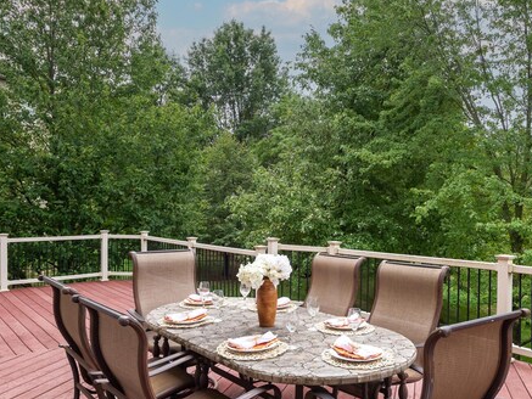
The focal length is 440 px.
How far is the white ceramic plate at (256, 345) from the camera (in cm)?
221.3
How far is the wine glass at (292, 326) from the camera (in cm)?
283.3
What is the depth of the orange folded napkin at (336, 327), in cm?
271.5
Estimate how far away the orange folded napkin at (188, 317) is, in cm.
278.3
